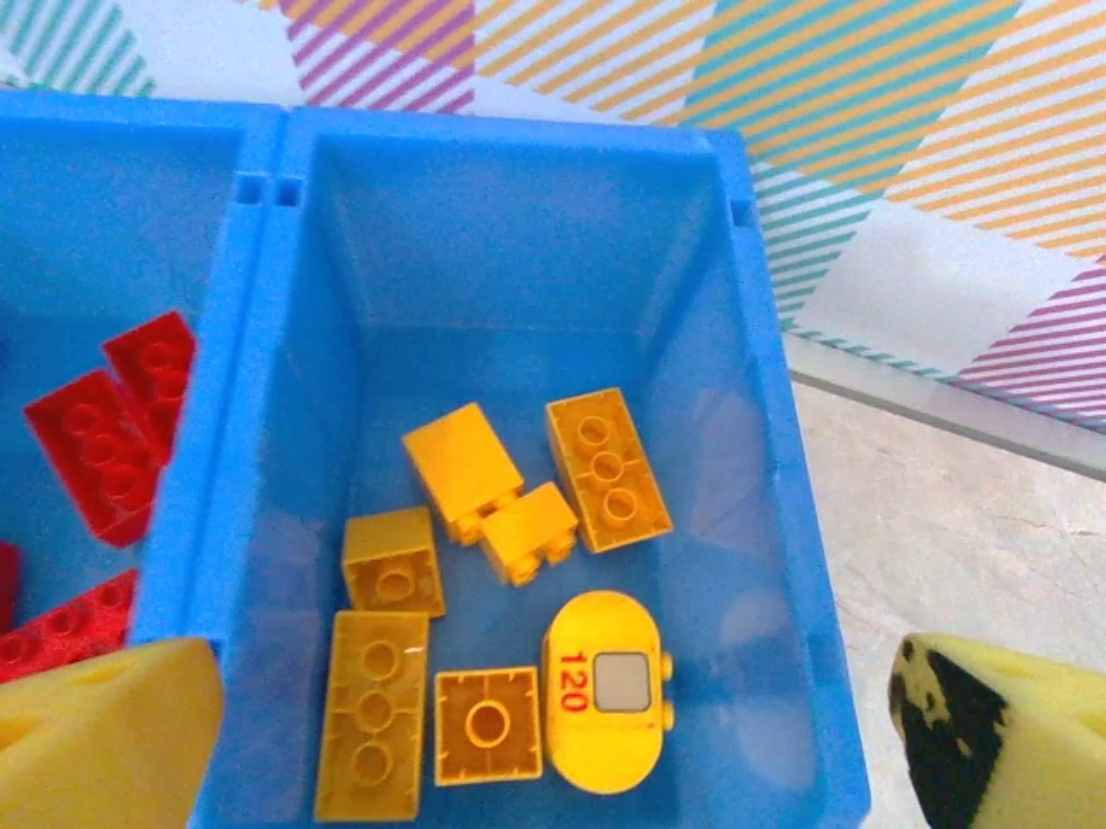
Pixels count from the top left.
**Question:** the yellow-orange lego at (486, 708) broader than 0.02m
**Answer:** yes

**Question:** What's the range from the camera to the yellow lego at (370, 764)? Measure in m. Tell me briefly.
**Answer:** Close to 0.215m.

**Question:** In three-dimensional space, how far apart are the yellow lego at (370, 764) and the yellow-orange lego at (486, 708)? Measure in m. Answer in a sentence.
**Answer:** I get 0.041m.

**Question:** distance from camera to the yellow brick at (389, 556)? Measure in m. Tell me briefly.
**Answer:** 0.245m, roughly.

